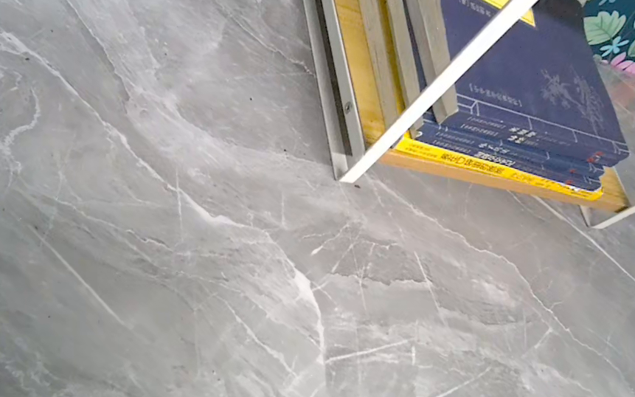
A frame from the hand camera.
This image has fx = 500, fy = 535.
Question: I'd like to know the distance between pixel (623, 41) and pixel (302, 166).
A) 1174 mm
B) 607 mm
C) 2271 mm
Answer: B) 607 mm

Question: I'd like to know the distance between pixel (241, 313) and pixel (540, 191).
A) 155 mm
B) 91 mm
C) 266 mm
D) 53 mm
Answer: C) 266 mm

Question: I'd like to know the distance between pixel (526, 44) and pixel (200, 249).
A) 268 mm
B) 514 mm
Answer: A) 268 mm

Question: In this picture, how far from the camera is pixel (526, 44)?
A) 1465 mm
B) 372 mm
C) 188 mm
D) 739 mm
Answer: B) 372 mm

Question: Find the depth of pixel (200, 249).
A) 127 mm
B) 271 mm
C) 87 mm
D) 185 mm
Answer: B) 271 mm

